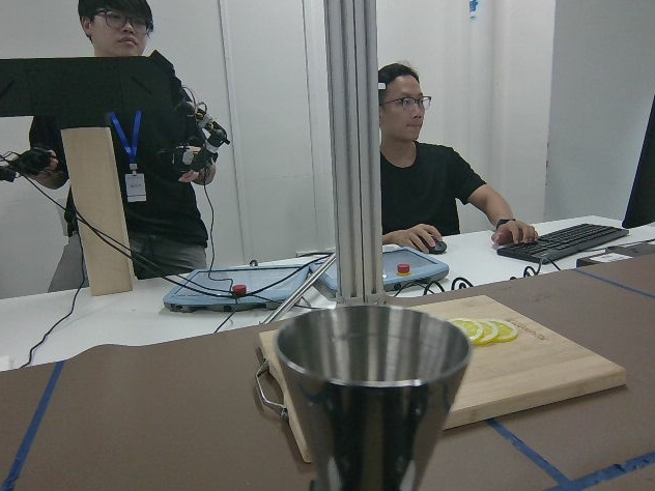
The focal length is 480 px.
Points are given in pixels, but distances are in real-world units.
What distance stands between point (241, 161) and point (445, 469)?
2269 mm

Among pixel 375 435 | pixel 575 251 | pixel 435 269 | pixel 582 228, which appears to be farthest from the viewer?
pixel 582 228

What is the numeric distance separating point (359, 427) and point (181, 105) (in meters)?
1.18

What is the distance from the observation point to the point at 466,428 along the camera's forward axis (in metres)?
0.42

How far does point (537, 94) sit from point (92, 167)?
2063 millimetres

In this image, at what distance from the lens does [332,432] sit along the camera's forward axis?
10.4cm

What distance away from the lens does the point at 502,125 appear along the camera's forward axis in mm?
2563

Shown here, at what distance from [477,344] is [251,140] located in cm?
213.4

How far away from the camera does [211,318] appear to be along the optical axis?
3.190 feet

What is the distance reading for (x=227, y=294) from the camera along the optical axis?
1.01 metres

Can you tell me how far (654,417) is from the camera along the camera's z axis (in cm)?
42.2

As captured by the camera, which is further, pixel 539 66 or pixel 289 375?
pixel 539 66

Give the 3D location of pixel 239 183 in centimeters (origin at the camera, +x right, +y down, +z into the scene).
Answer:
(-45.5, -32.1, 251.0)

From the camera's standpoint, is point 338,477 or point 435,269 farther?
point 435,269

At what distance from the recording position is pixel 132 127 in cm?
147.4

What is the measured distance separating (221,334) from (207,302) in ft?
1.21

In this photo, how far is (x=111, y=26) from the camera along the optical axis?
135.8 cm

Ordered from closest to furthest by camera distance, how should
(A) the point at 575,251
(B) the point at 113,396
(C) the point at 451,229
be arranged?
(B) the point at 113,396
(A) the point at 575,251
(C) the point at 451,229

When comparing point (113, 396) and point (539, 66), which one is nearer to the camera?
point (113, 396)

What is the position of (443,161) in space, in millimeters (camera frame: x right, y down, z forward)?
(411, -300, 1716)

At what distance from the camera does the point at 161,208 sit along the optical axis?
5.085 ft

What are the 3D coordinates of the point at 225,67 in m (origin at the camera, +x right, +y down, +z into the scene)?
(-0.502, -0.874, 2.378)

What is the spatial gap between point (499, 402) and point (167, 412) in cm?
31.7
